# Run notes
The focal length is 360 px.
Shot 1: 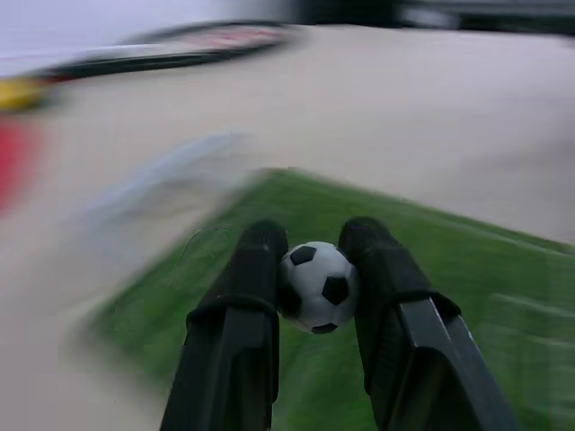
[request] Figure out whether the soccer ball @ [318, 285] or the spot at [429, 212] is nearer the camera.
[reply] The soccer ball @ [318, 285].
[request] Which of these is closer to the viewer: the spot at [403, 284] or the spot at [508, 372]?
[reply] The spot at [403, 284].
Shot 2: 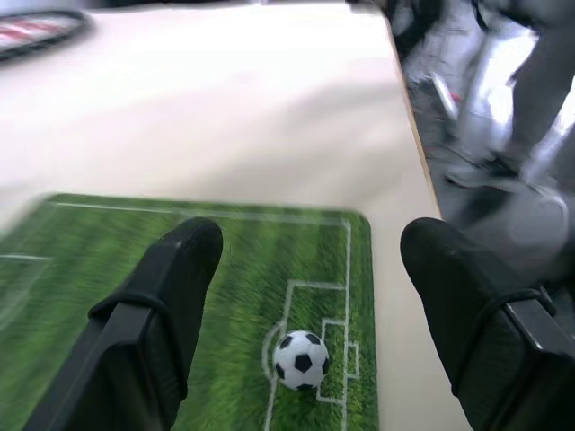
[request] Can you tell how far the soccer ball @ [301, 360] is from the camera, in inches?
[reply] 5.5 inches.
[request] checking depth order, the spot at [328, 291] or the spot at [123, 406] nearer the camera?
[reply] The spot at [123, 406].
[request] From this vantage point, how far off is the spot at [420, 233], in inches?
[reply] 3.8 inches.
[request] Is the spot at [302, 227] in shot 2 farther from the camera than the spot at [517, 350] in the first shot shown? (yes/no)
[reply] Yes.
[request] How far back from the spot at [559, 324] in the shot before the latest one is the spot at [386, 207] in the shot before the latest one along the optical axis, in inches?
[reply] 3.3 inches.
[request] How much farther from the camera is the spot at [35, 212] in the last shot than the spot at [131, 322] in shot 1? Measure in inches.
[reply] 2.5 inches.
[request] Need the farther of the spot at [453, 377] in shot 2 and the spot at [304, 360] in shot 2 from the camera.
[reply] The spot at [304, 360] in shot 2.
